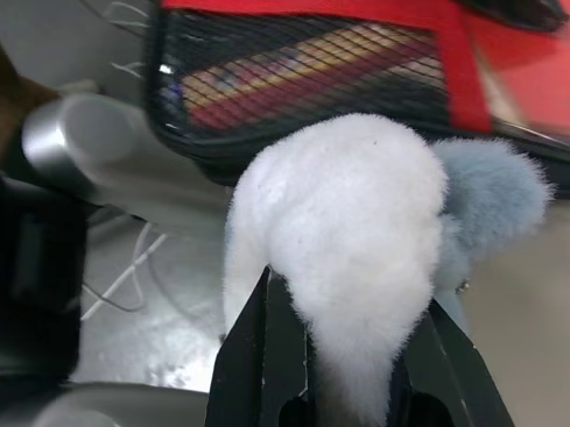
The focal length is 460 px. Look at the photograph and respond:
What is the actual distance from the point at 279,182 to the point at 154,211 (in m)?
0.393

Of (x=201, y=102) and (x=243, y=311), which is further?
(x=201, y=102)

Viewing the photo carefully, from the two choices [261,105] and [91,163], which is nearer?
[261,105]

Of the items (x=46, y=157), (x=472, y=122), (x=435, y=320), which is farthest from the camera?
(x=46, y=157)

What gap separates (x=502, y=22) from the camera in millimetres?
168

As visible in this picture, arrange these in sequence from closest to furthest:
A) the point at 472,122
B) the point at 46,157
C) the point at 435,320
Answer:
the point at 435,320
the point at 472,122
the point at 46,157

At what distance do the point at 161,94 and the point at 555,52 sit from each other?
0.145 metres

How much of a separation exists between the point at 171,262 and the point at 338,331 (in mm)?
883

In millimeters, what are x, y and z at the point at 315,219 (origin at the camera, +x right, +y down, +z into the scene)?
(5, 1, 70)

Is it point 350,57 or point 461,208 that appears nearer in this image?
point 461,208

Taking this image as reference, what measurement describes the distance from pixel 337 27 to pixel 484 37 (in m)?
0.053

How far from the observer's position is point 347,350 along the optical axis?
67 mm

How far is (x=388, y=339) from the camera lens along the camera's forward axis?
2.62 inches

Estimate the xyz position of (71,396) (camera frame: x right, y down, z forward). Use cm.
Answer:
(-12.3, 10.6, 25.9)

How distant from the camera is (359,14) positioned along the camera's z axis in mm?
174

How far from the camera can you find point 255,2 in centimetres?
18.3

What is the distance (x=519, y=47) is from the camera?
0.540 feet

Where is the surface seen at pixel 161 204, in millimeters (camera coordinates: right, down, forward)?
(-121, -9, 450)

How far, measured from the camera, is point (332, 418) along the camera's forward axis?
6.9 cm

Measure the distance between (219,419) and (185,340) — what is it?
2.774 ft

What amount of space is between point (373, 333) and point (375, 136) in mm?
31

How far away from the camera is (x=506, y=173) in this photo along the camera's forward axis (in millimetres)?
79

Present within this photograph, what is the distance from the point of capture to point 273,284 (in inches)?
3.08
